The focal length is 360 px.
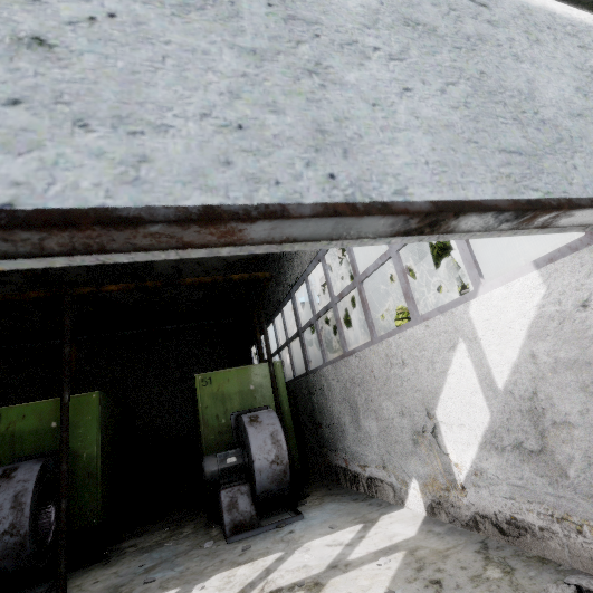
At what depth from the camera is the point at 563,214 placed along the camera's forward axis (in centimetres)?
87

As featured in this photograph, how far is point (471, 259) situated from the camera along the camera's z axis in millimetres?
4126

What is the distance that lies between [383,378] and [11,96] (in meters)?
6.22

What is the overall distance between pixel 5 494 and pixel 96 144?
7.23m

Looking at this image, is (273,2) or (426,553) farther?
(426,553)

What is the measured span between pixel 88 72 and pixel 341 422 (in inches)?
326

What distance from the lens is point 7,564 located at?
543cm

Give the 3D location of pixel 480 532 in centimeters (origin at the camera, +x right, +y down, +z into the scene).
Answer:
(223, 283, 451)

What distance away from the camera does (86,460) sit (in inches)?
282

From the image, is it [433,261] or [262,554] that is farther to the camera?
[433,261]

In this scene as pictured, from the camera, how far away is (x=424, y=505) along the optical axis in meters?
5.53

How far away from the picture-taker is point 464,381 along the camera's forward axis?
4.44 metres

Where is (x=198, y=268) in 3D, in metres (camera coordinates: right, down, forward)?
(-3.38, -0.99, 12.24)

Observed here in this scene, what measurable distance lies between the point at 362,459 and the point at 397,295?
25.0 ft

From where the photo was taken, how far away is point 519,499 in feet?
12.8

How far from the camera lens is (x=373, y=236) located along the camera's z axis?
762 millimetres

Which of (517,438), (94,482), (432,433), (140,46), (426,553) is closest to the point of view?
(140,46)

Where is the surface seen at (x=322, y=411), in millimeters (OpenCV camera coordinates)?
(644, 2861, 9193)

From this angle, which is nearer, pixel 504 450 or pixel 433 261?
pixel 504 450

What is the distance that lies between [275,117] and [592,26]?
55.7 inches

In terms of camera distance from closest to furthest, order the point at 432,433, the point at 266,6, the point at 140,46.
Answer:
the point at 140,46 < the point at 266,6 < the point at 432,433

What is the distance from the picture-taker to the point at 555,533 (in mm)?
3570

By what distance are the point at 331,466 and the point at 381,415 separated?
11.0 feet
